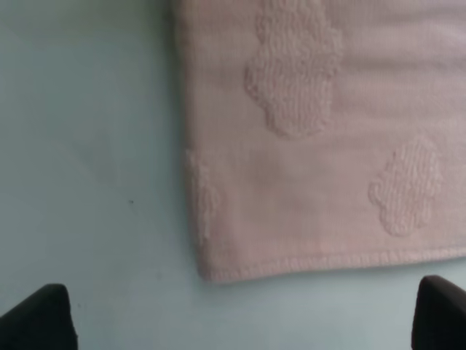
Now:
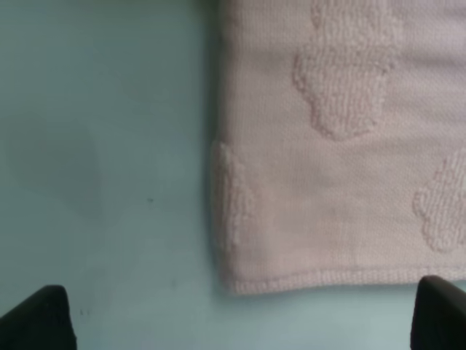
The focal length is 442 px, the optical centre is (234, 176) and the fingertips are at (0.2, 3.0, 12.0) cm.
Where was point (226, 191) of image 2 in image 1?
[194, 191]
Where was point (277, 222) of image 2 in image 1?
[243, 216]
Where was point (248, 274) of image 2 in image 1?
[221, 264]
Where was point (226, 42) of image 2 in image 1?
[182, 62]
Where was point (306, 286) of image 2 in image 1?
[277, 273]
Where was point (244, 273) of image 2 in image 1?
[217, 263]
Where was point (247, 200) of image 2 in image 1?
[214, 198]
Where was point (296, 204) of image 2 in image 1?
[259, 199]
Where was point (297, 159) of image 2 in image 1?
[257, 159]
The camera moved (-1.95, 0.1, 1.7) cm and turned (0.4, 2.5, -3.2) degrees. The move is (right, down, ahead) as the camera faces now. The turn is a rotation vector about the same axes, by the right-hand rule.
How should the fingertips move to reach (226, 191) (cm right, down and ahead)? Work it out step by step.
Match in image 1: (194, 191)
Lens distortion: small
Without the rotation = (194, 191) rotated by (-0.4, -2.5, 3.2) degrees = (174, 191)
Shift in x = 174 - 226 = -52 px
Pixels from centre = 174 - 234 = -60 px
Depth = (focal length * move right - pixels from centre * move ahead) / shift = (442 * (-1.95) - (-60) * 1.7) / (-52) = (-861.9 - (-102)) / (-52) = -759.9 / (-52) = 14.6 cm
Right of the camera = (x - centre x) * depth / focal length = (226 - 234) * 14.6 / 442 = -0.3 cm
Down from the camera = (y - centre y) * depth / focal length = (191 - 176) * 14.6 / 442 = 0.5 cm
Offset = (right, down, depth) - fingertips = (-0.3, 0.5, 14.6) - (0.2, 3.0, 12.0) = (-0.5, -2.5, 2.6) cm
Between the fingers? no
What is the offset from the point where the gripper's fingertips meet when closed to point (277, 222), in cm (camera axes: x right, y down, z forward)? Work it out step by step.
Match in image 1: (243, 216)
Lens distortion: small
Without the rotation = (243, 216) rotated by (-0.4, -2.5, 3.2) degrees = (221, 219)
Shift in x = 221 - 277 = -56 px
Pixels from centre = 221 - 234 = -13 px
Depth = (focal length * move right - pixels from centre * move ahead) / shift = (442 * (-1.95) - (-13) * 1.7) / (-56) = (-861.9 - (-22.1)) / (-56) = -839.8 / (-56) = 15.0 cm
Right of the camera = (x - centre x) * depth / focal length = (277 - 234) * 15.0 / 442 = 1.5 cm
Down from the camera = (y - centre y) * depth / focal length = (222 - 176) * 15.0 / 442 = 1.6 cm
Offset = (right, down, depth) - fingertips = (1.5, 1.6, 15.0) - (0.2, 3.0, 12.0) = (1.3, -1.4, 3.0) cm
Between the fingers? no
